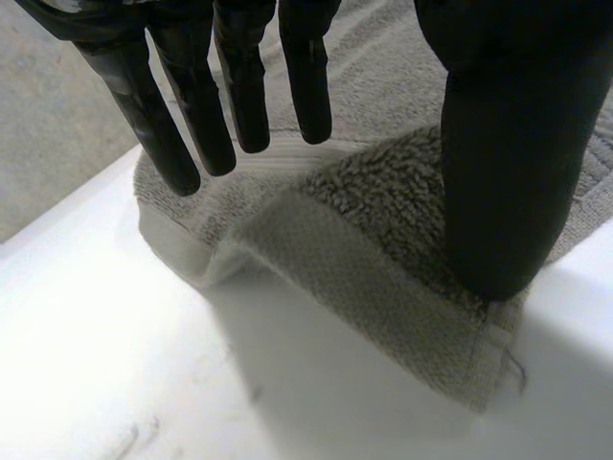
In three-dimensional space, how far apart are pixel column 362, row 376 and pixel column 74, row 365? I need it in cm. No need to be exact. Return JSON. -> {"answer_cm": 15}
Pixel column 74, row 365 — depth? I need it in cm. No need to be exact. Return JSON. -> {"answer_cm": 18}
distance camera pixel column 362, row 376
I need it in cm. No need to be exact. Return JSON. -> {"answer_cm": 10}
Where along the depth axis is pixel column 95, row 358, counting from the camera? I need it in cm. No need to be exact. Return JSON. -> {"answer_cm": 17}
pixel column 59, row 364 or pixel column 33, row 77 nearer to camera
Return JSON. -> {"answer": "pixel column 59, row 364"}
